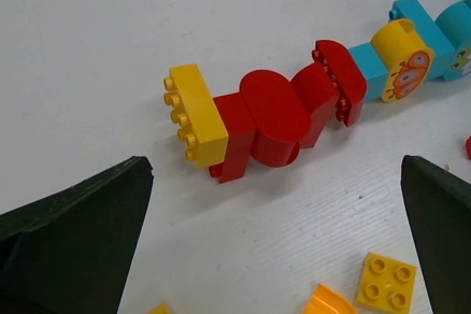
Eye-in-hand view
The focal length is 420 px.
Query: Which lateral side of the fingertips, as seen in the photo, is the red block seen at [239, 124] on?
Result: left
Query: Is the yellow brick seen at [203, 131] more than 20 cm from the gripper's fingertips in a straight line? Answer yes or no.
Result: no
